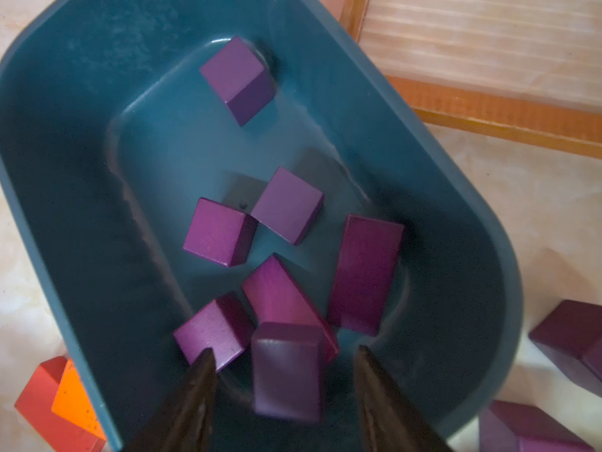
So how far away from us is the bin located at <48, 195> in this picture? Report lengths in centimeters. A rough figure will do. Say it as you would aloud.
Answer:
Twelve centimetres
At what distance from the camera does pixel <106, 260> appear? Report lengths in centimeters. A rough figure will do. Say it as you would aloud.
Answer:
Thirteen centimetres
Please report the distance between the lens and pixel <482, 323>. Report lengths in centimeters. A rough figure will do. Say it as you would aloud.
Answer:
Ten centimetres
